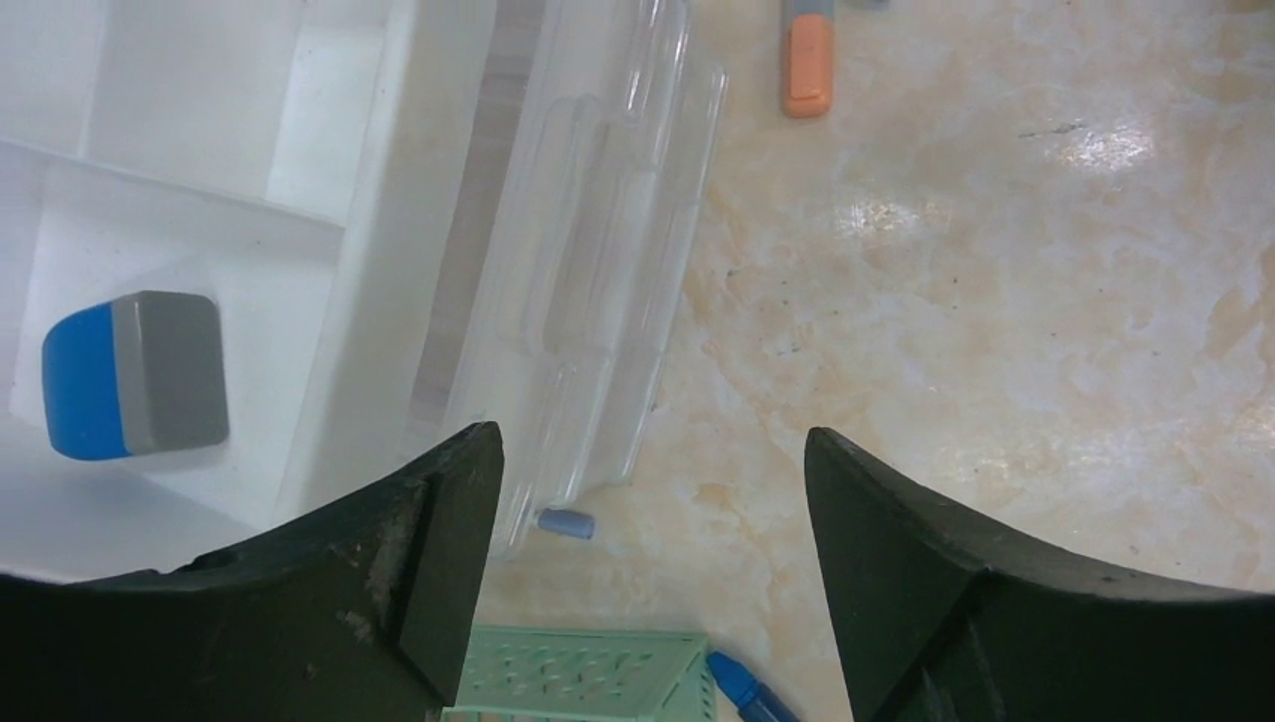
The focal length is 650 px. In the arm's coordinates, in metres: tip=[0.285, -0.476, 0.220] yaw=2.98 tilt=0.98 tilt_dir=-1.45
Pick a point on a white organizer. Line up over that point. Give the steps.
White organizer: pixel (400, 172)
Going straight down, the gripper lands at: (800, 419)
Gap right in the image: about -0.047 m
Gap up in the image: about 0.061 m
Image right, in the arm's axes = (cos(yaw), sin(yaw)) = (cos(2.98), sin(2.98)) = (-0.987, 0.161)
Image up, in the arm's axes = (-sin(yaw), cos(yaw)) = (-0.161, -0.987)
Move = gap right * image right + gap up * image up = -0.047 * (-0.987, 0.161) + 0.061 * (-0.161, -0.987) = (0.037, -0.068) m
Goal = tip + move = (0.285, -0.476) + (0.037, -0.068) = (0.322, -0.544) m
Length of the move = sqrt(0.037^2 + (-0.068)^2) = 0.077 m
Lined up to begin with (within 0.02 m)? 0.077 >= 0.02, so no
